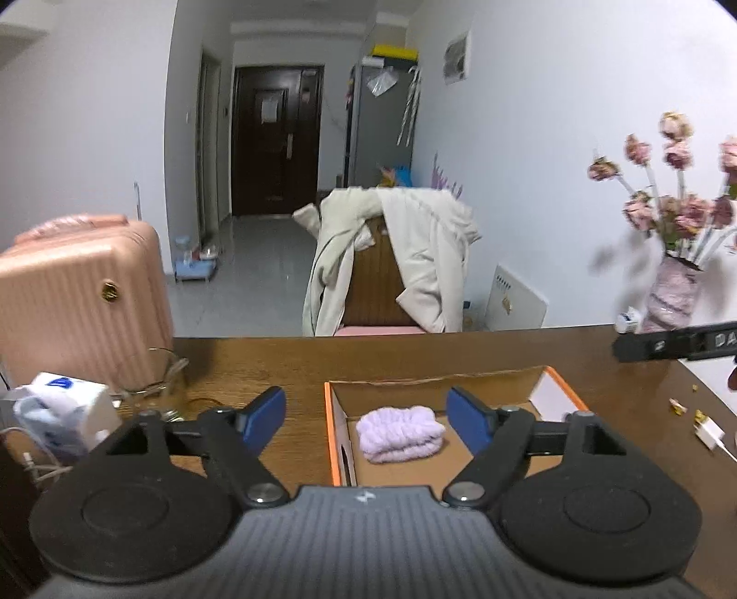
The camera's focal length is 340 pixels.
the spot at <365, 473> distance from the spot at <82, 221> (inches): 20.0
sensor-to-spot at <289, 161> distance (inches): 166.3
estimated depth of the spot at <82, 221> (inches): 13.8
estimated depth of the spot at <557, 115> (inches): 40.4
depth at the spot at <142, 432> (inches): 3.2
